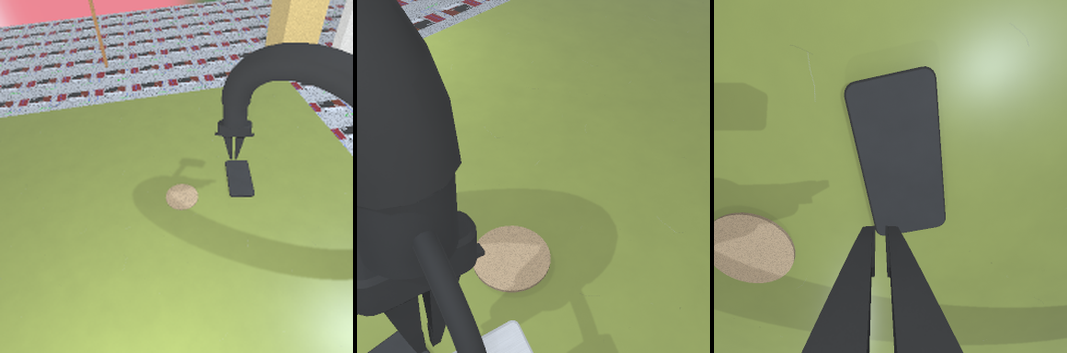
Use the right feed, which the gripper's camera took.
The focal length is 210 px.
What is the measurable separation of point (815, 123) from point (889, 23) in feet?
0.311

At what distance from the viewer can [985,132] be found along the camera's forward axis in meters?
0.192

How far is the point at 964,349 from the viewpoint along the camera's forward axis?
328mm

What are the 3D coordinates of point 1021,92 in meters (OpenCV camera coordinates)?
(0.108, -0.070, 0.181)

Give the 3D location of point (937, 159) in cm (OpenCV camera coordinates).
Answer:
(4.1, -1.5, 18.8)

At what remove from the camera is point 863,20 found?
0.486ft

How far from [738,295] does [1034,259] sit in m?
0.365

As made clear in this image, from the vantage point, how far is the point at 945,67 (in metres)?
0.167

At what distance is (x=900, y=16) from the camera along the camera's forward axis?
150 mm

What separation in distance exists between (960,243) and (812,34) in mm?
245

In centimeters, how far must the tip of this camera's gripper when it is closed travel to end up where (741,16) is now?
17.7

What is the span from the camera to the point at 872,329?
0.291 meters

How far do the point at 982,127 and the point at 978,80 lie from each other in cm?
3.9

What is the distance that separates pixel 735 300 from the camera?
0.805 ft

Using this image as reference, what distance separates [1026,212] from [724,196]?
31.0cm

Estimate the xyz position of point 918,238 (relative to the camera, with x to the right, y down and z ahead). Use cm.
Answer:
(3.0, 6.9, 23.3)

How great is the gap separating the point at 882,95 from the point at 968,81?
0.233 ft

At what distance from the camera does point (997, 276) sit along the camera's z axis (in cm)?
26.8

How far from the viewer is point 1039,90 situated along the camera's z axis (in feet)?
0.598
